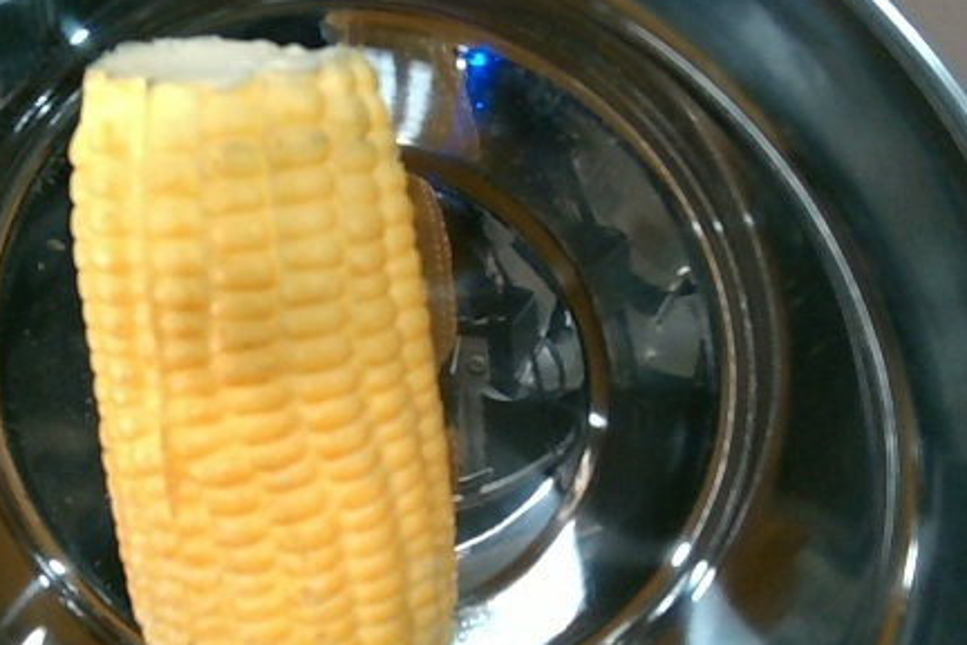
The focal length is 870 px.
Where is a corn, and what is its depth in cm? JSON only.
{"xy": [263, 433], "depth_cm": 10.2}
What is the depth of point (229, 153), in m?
0.09
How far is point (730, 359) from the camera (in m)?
0.19
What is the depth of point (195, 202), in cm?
9.1
